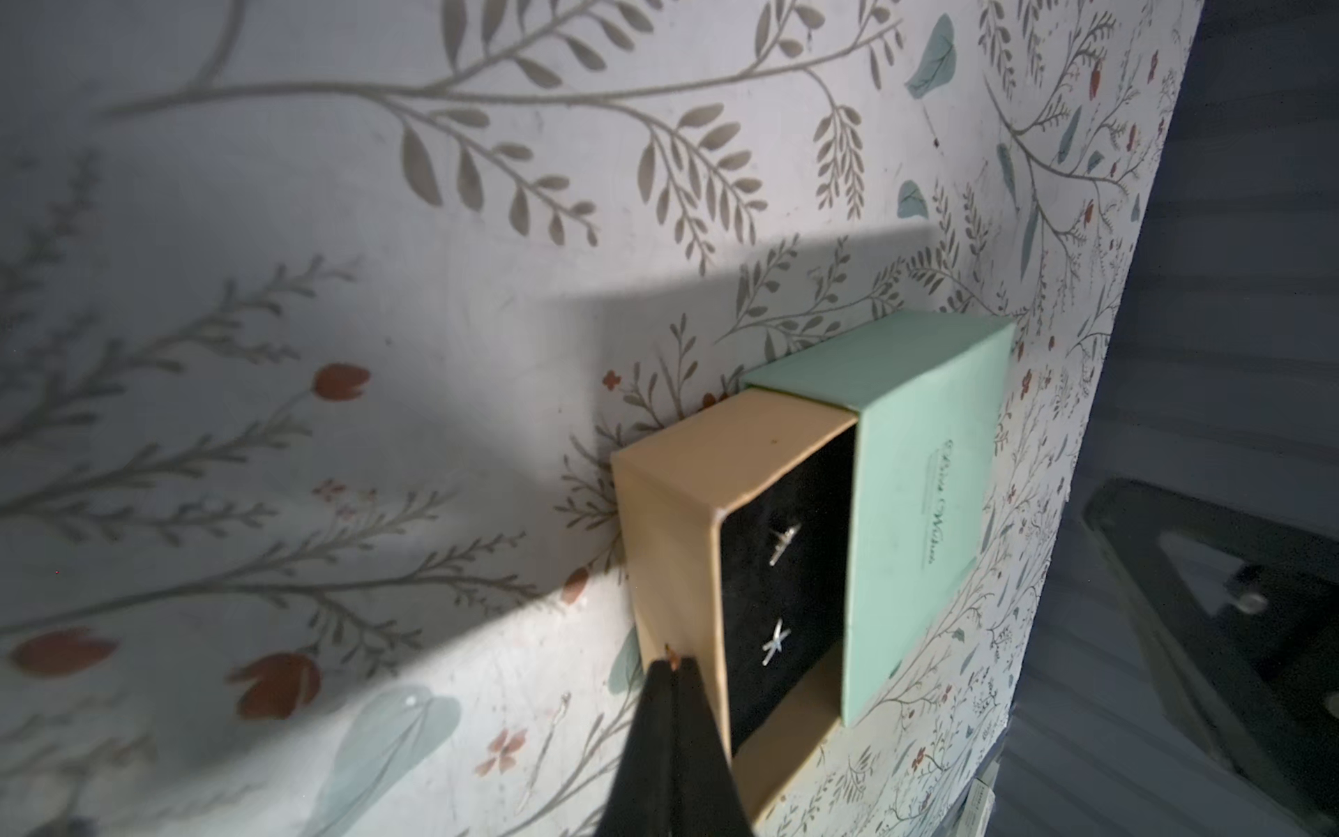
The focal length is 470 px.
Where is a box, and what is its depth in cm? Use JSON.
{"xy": [890, 451], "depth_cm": 10.8}
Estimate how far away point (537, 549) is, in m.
0.10
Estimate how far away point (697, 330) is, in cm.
11.2
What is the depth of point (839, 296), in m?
0.14
